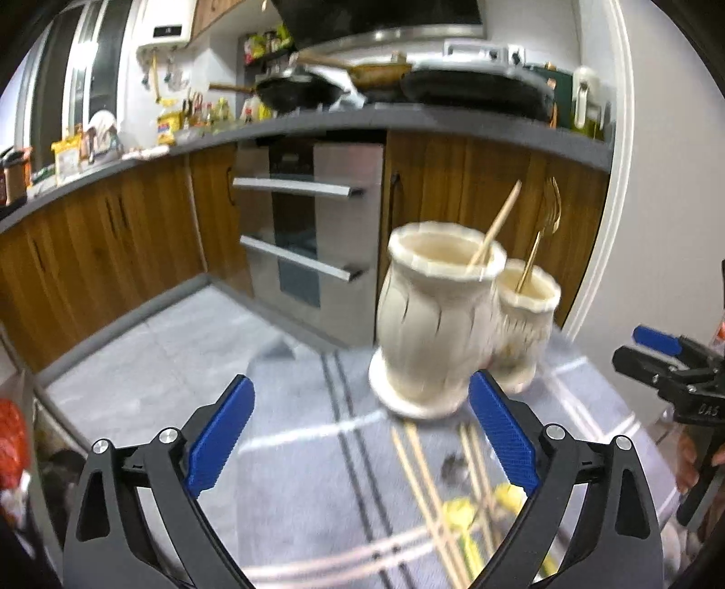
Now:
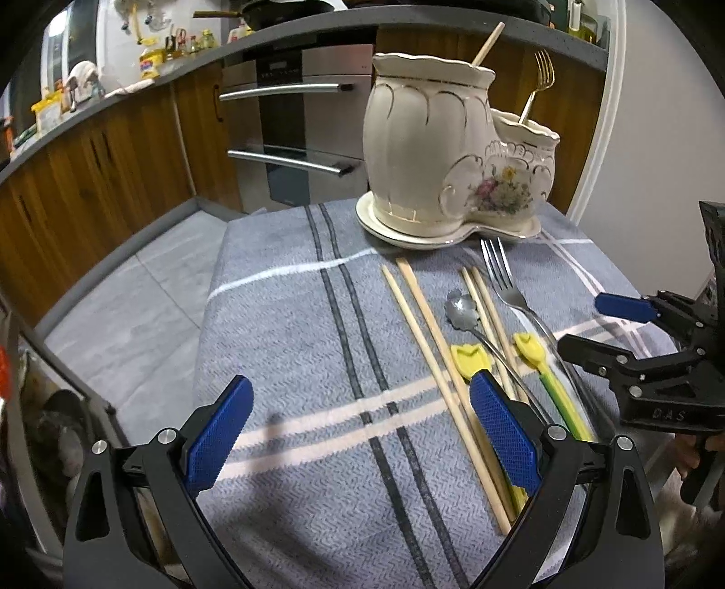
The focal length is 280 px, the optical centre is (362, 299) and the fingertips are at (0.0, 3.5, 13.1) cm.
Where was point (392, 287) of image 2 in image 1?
[399, 452]
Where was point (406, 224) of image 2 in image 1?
[413, 396]
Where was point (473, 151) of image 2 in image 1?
[476, 347]
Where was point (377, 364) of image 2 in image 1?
[385, 517]
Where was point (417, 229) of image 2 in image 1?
[421, 398]
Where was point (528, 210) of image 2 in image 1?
[524, 364]
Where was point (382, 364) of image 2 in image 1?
[389, 517]
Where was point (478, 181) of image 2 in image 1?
[479, 362]
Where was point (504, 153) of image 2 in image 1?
[505, 331]
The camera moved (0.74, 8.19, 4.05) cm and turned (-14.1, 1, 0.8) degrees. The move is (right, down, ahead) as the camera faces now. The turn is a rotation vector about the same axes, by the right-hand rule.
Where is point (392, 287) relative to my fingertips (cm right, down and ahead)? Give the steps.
Same point in image 1: (399, 452)
Lens distortion: too large to triangulate
Estimated depth ≈ 19.7 cm
Right of the camera = (x − centre x) × depth / focal length = (392 − 362) × 19.7 / 280 = 2.1 cm
Down from the camera = (y − centre y) × depth / focal length = (287 − 299) × 19.7 / 280 = -0.8 cm
From the fingertips = (right, down, depth) − fingertips = (2.1, -0.8, 19.7) − (0.0, 3.5, 13.1) = (2.1, -4.3, 6.6) cm
If I closed now, would that point be between the fingertips? no
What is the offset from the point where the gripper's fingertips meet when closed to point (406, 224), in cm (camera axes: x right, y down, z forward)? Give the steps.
Same point in image 1: (413, 396)
Lens distortion: too large to triangulate
Estimated depth ≈ 20.4 cm
Right of the camera ≈ 3.3 cm
Down from the camera ≈ -5.7 cm
From the fingertips = (right, down, depth) − fingertips = (3.3, -5.7, 20.4) − (0.0, 3.5, 13.1) = (3.3, -9.2, 7.3) cm
If I closed now, would that point be between the fingertips? no
